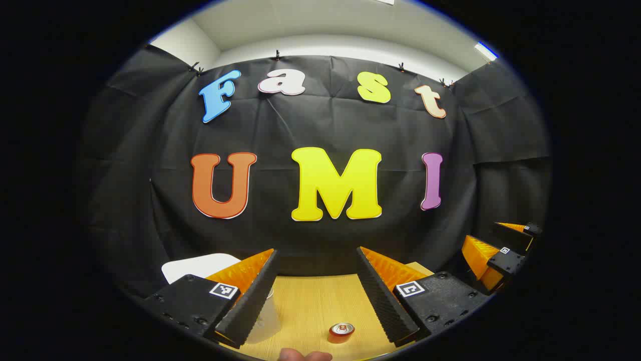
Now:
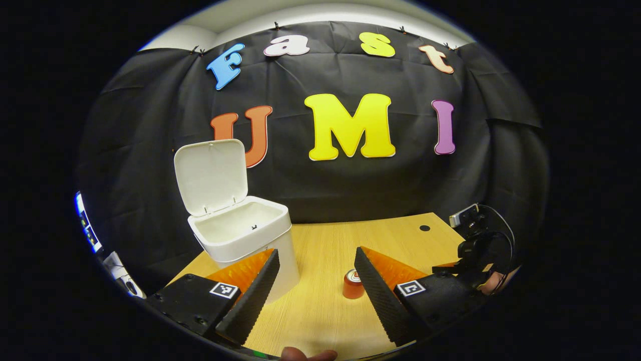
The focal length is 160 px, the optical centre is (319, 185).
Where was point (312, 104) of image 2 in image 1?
[300, 159]
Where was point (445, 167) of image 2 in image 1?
[429, 220]
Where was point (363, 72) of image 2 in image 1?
[356, 123]
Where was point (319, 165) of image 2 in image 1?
[301, 225]
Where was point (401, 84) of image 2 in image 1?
[393, 136]
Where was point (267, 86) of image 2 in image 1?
[254, 129]
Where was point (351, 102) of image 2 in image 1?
[340, 158]
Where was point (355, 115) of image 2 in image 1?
[343, 174]
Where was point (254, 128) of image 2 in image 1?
[235, 176]
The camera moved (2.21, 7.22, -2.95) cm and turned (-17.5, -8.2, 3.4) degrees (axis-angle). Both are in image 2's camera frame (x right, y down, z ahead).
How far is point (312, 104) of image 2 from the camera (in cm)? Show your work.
Match in image 1: (300, 159)
Lens distortion: too large to triangulate
Depth: about 55.1 cm
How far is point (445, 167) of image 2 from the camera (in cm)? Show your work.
Match in image 1: (429, 220)
Lens distortion: too large to triangulate
Depth: about 58.6 cm
